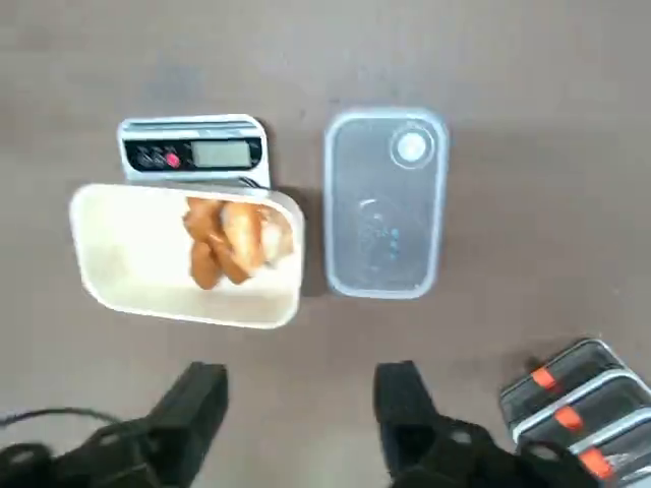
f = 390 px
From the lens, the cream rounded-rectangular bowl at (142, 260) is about 402 mm away.
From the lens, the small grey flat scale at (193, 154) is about 374 mm away.
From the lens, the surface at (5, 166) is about 422 mm away.
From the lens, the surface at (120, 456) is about 87 mm away.
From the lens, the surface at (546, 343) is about 422 mm away.
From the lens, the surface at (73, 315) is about 488 mm away.
